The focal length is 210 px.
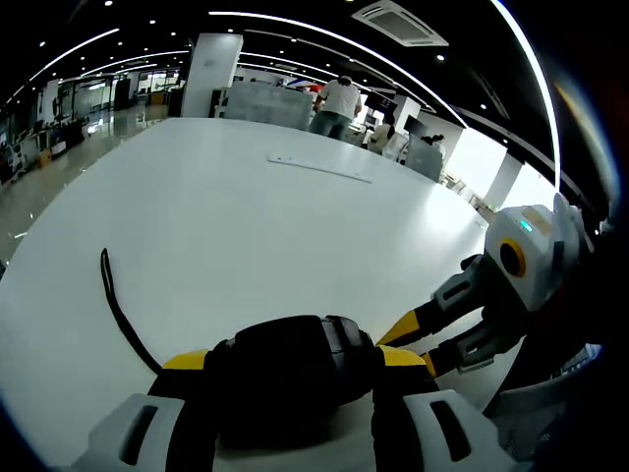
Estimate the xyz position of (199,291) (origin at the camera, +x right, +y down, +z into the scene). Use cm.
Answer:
(-9.2, 3.7, 16.1)

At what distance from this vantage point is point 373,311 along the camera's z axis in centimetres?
20.0

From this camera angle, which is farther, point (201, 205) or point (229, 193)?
point (229, 193)

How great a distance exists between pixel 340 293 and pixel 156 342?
0.573 feet

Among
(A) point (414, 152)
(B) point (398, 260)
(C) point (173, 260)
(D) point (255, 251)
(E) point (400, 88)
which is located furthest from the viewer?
(E) point (400, 88)

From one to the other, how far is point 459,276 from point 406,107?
22.093ft

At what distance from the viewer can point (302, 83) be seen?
15.098ft

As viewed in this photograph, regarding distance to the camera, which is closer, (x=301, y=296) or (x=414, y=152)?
(x=301, y=296)

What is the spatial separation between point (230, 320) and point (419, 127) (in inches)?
202.83

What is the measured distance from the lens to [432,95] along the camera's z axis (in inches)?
147.85

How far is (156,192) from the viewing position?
0.786ft

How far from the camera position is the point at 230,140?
0.48 metres

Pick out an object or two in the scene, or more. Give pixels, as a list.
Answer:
- black cord (115, 304)

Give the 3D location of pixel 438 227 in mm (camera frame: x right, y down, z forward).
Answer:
(335, -53, 443)

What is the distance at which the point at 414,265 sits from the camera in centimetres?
28.3

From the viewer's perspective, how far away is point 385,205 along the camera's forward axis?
0.42 m

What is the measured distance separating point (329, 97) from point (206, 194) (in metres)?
2.56

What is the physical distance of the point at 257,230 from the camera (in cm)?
24.0
